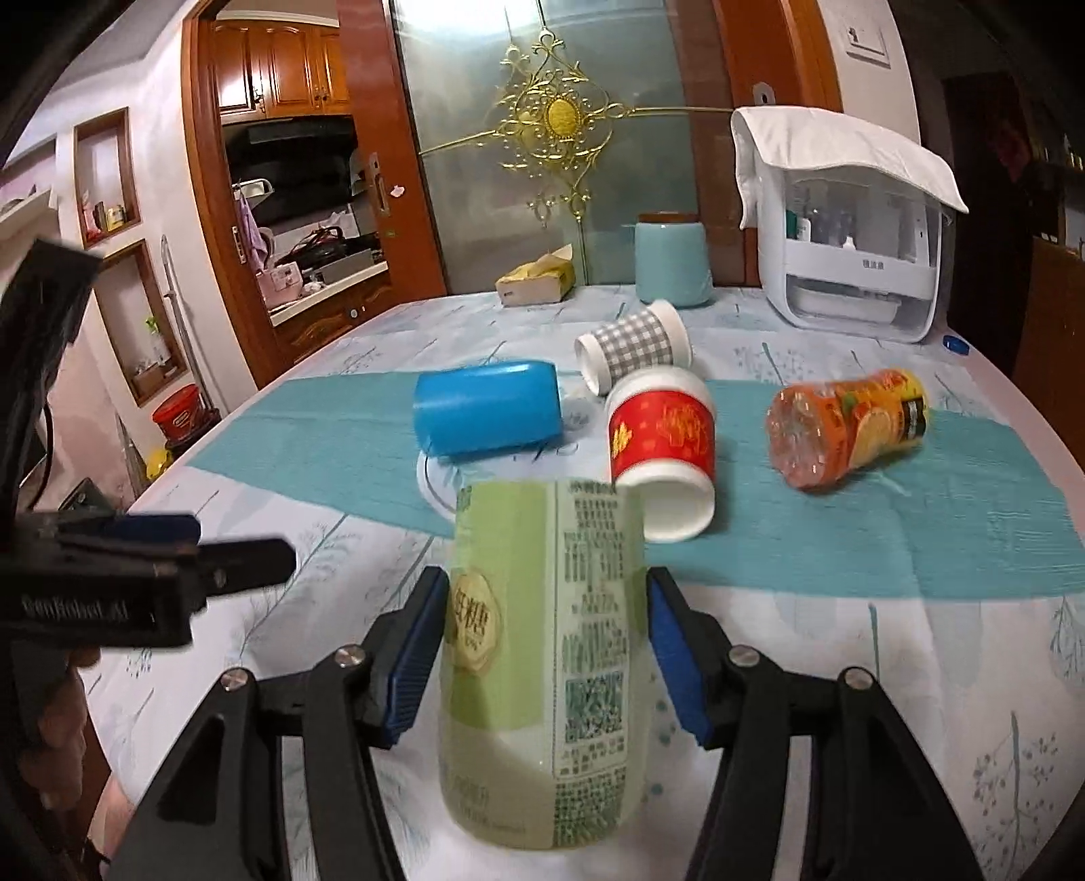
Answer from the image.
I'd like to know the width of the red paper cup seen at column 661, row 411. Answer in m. 0.055 meters
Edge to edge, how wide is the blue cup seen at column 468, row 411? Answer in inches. 2.4 inches
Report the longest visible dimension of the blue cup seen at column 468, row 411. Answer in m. 0.100 meters
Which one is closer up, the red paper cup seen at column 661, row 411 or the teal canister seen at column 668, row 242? the red paper cup
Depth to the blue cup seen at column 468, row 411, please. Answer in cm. 27.6 centimeters
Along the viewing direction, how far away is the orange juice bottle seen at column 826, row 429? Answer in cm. 19.0 centimeters
